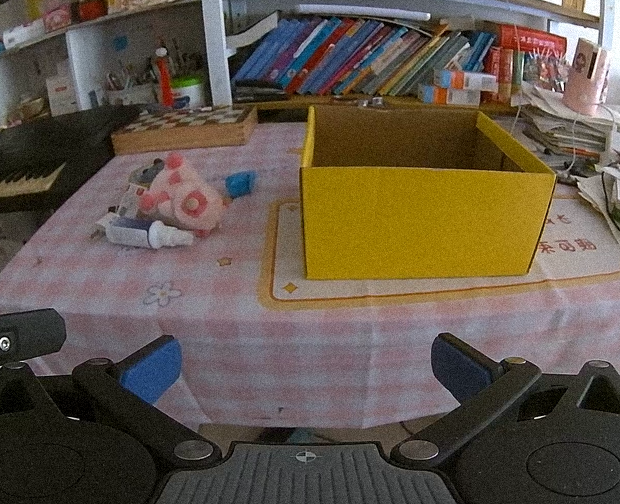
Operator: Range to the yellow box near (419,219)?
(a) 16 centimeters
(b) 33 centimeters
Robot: (b)
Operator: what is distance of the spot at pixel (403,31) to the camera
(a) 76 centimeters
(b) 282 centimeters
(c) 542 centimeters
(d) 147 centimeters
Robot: (a)
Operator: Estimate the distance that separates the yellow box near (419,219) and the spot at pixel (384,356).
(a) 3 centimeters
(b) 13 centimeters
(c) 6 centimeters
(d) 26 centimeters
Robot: (b)
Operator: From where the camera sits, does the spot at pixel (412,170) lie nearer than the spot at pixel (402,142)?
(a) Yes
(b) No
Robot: (a)
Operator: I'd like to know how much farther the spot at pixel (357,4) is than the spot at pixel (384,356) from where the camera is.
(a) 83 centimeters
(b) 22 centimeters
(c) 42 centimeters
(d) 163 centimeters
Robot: (c)
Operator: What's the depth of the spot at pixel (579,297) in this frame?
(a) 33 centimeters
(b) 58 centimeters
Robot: (a)
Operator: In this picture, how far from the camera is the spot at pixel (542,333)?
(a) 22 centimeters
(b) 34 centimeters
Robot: (b)
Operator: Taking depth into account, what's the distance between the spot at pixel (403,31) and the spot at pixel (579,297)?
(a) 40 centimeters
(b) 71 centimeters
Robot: (b)
